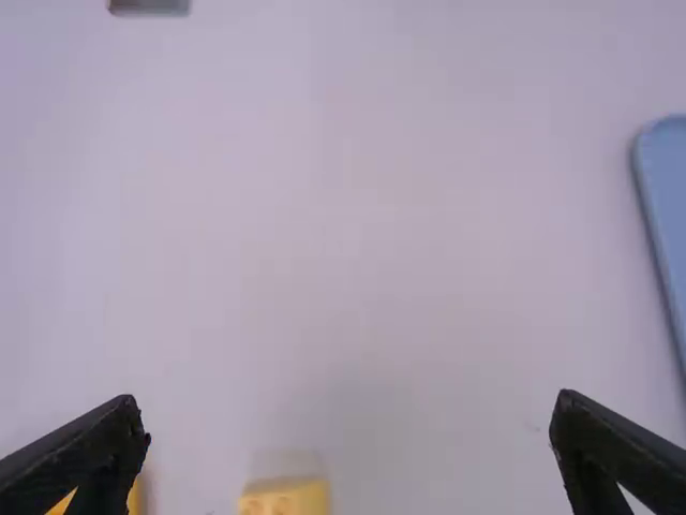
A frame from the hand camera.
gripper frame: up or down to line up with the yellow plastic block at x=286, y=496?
Move the gripper down.
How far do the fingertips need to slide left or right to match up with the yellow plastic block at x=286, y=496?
Maybe 3.2cm left.
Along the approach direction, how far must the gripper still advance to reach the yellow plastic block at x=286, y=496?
Looks like 7.5cm.
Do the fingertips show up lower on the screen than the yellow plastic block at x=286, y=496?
No.
